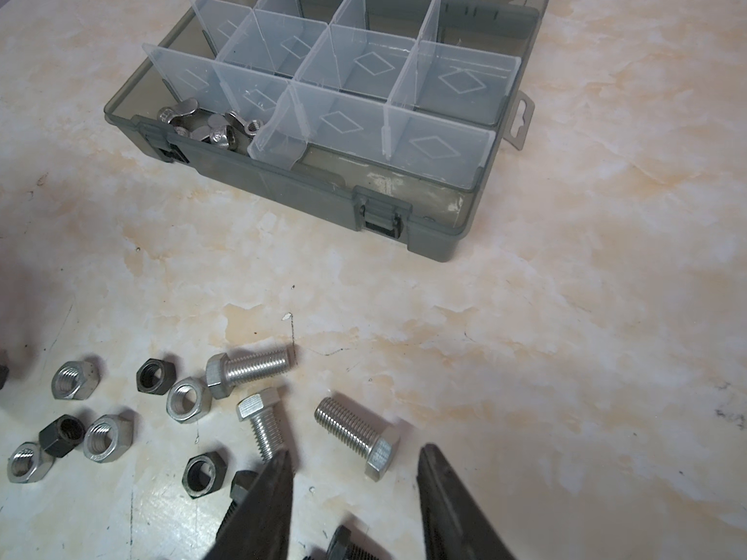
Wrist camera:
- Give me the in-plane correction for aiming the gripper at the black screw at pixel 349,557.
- 0.1 in to the left; 4.3 in down
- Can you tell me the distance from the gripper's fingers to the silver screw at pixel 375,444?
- 3.6 in
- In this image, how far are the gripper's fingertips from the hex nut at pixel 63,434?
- 8.6 in
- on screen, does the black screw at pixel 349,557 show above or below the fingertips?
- below
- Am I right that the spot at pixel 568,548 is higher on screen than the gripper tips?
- no
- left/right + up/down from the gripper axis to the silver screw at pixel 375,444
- 0.5 in to the right; 2.7 in down
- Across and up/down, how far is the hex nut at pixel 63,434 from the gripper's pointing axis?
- 7.1 in to the left; 3.5 in down
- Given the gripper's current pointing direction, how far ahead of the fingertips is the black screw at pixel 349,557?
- 1.1 in
